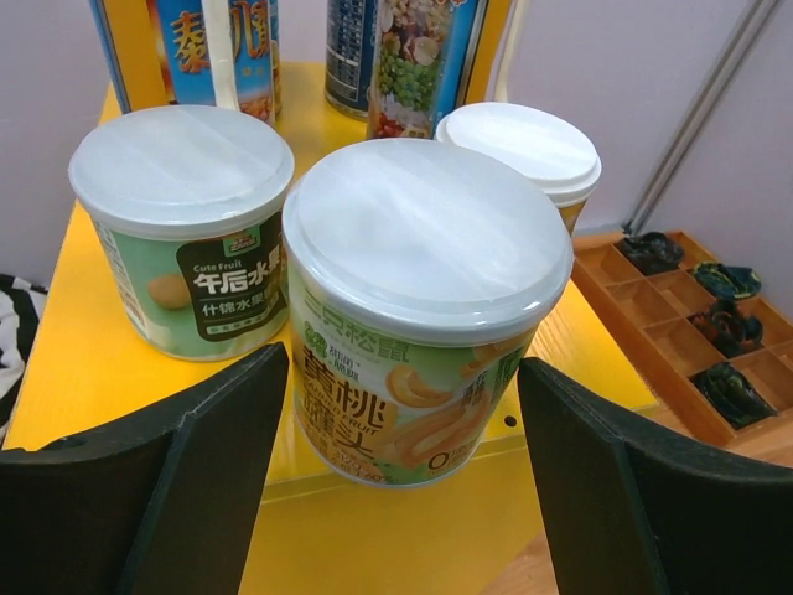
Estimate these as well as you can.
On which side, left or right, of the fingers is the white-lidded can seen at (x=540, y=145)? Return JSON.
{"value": "right"}
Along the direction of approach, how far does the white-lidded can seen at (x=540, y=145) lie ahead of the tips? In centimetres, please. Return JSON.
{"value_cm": 8}
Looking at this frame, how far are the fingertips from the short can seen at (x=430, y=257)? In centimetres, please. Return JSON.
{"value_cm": 5}
